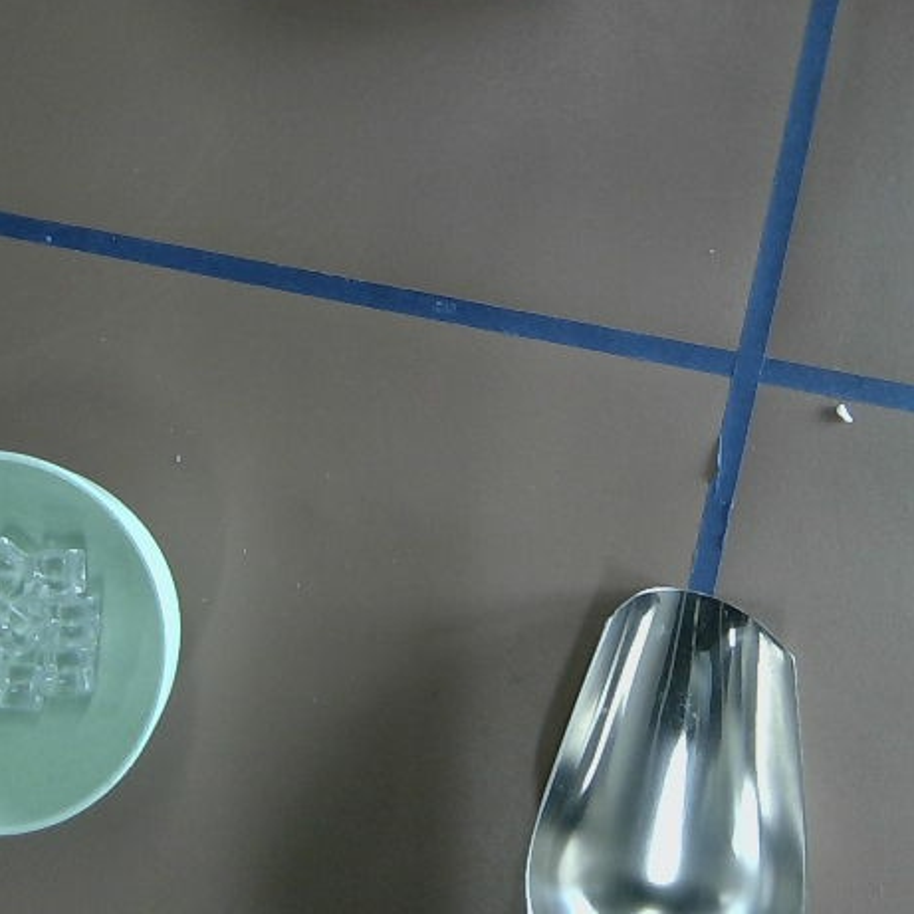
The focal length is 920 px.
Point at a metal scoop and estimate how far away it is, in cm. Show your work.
Pixel: (671, 805)
Endpoints: (560, 751), (799, 751)
Size in pixels = 799 − 560 = 239 px
True size ≈ 8.9 cm
Depth = focal length × true size / size in pixels = 920 × 8.9 / 239 = 34.3 cm
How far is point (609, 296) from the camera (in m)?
0.359
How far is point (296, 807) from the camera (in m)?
0.370
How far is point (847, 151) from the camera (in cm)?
35.0
